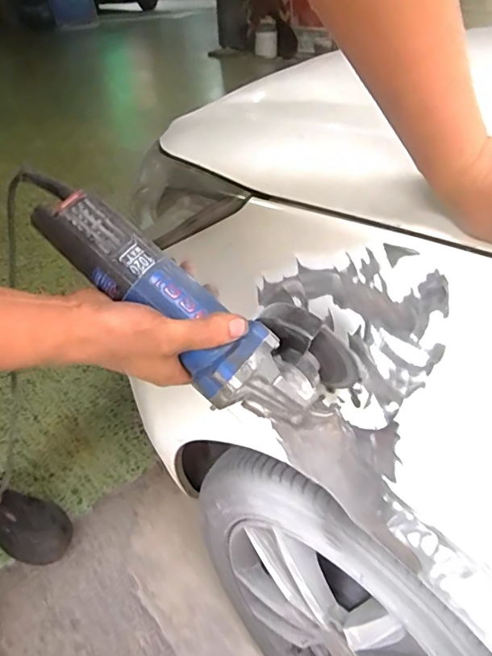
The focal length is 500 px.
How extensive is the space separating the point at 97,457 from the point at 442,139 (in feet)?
3.548

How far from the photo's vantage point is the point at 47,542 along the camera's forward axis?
0.975 metres

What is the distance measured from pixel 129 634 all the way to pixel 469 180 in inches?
37.66

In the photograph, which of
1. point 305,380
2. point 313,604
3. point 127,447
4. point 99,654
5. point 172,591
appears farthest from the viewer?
point 127,447

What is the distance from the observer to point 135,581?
0.994 m

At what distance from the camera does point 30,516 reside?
3.288ft

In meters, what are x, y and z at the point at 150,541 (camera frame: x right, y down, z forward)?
(-0.200, 0.447, 1.050)

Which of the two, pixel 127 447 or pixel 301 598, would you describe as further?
pixel 127 447

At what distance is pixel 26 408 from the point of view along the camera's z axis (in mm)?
1317

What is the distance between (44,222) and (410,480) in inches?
14.04

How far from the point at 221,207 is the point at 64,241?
19.5 centimetres

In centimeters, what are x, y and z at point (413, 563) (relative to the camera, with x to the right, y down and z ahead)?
(14.0, 19.8, 42.2)

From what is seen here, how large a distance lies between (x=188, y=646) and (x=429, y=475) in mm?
750

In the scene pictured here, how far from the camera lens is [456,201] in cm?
36.3

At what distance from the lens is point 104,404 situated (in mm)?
1328

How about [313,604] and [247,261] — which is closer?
[247,261]

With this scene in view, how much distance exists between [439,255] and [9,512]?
3.181ft

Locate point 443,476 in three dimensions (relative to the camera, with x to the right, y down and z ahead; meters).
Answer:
(0.153, 0.116, 0.391)

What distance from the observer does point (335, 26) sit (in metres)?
0.320

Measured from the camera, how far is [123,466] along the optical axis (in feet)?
3.855

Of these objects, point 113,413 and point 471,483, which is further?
point 113,413

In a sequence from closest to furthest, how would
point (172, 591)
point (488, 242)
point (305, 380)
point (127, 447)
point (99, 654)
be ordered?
point (488, 242) < point (305, 380) < point (99, 654) < point (172, 591) < point (127, 447)

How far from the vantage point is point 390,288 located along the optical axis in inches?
16.29
